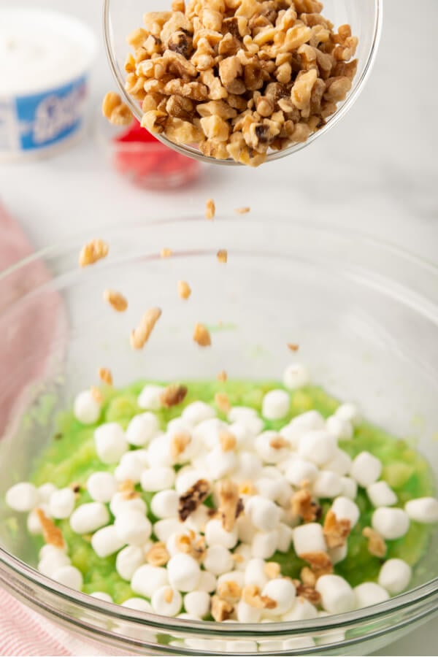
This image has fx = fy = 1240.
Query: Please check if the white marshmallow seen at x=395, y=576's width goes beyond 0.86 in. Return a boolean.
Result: false
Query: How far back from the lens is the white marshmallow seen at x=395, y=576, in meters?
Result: That's 0.37 m.
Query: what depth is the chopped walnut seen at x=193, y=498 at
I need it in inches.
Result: I'd say 15 in.
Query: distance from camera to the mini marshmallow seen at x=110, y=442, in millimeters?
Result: The mini marshmallow seen at x=110, y=442 sits about 400 mm away.
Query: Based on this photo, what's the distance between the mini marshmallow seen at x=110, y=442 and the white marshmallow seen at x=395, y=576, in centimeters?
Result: roughly 10 cm
